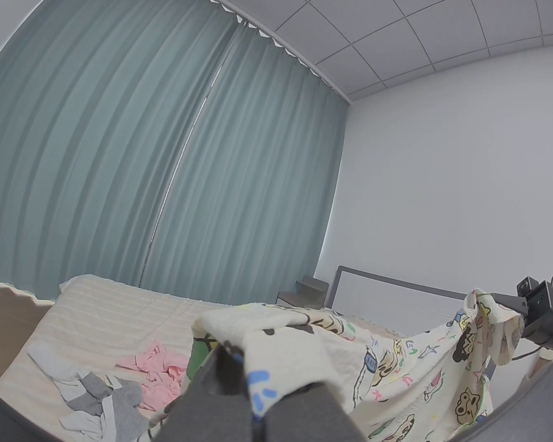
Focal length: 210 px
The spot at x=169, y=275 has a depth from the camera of 1.42 m.
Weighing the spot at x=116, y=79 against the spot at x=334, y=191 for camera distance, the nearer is the spot at x=116, y=79.
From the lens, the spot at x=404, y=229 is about 1.64 m away.
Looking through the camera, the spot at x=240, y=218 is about 1.75 m away.
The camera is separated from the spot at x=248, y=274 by 1.84 m.
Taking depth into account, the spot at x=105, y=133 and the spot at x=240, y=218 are 1.21 m apart.
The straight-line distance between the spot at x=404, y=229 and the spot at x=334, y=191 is 0.94 m.
